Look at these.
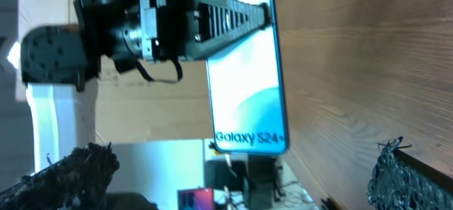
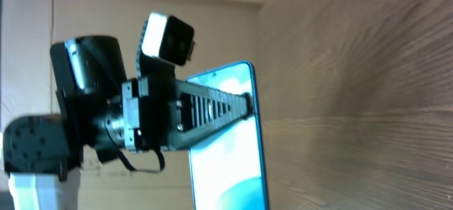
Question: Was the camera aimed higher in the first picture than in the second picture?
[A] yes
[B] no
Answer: [B] no

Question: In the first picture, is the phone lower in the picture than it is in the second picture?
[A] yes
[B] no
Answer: [B] no

